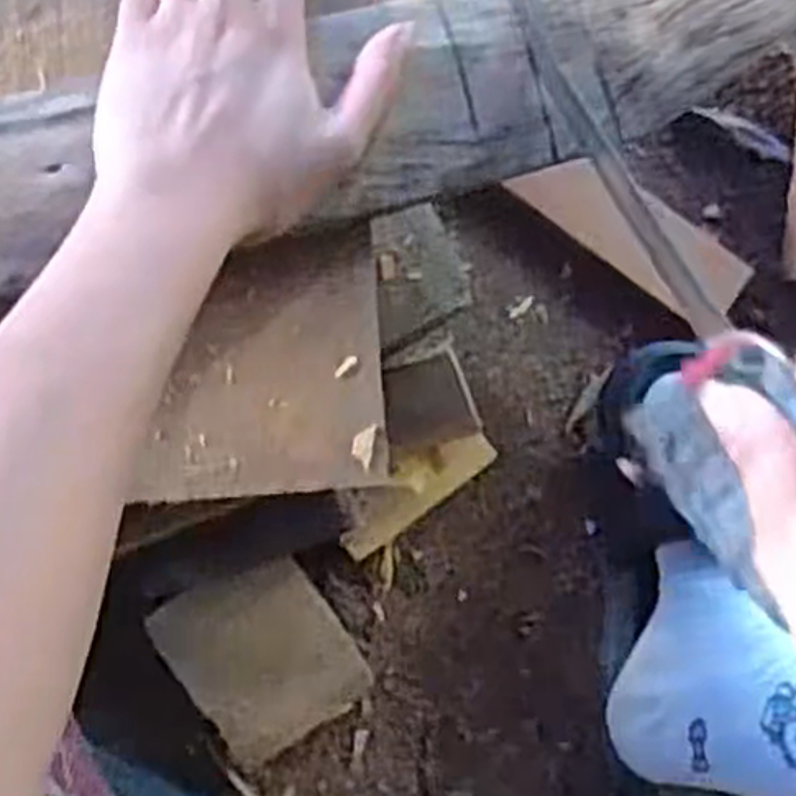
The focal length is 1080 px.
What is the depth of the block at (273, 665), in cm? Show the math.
Edge pixels: (201, 584), (306, 737)
Physical span: about 10.6 cm
Span in pixels = sqrt((306 - 201)^2 + (737 - 584)^2) = 186 px
Distance from the camera = focal length * physical span / span in pixels = 1080 * 10.6 / 186 = 61.5 cm
